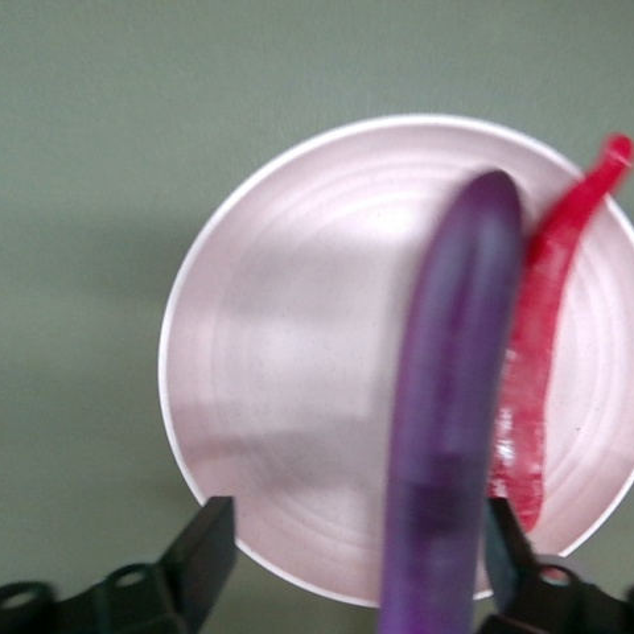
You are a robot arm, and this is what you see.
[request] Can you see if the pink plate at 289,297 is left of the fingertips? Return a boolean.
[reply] true
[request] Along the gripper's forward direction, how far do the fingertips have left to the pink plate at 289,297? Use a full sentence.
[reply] The approach-axis offset between the TCP and the pink plate at 289,297 is 4.6cm.
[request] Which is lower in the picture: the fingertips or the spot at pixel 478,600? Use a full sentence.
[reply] In the picture, the spot at pixel 478,600 appears lower than the fingertips.
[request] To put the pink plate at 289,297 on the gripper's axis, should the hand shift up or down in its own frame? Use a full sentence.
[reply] In the gripper's frame, the vertical direction toward the pink plate at 289,297 is up.
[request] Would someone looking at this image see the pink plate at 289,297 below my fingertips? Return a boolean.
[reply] False.
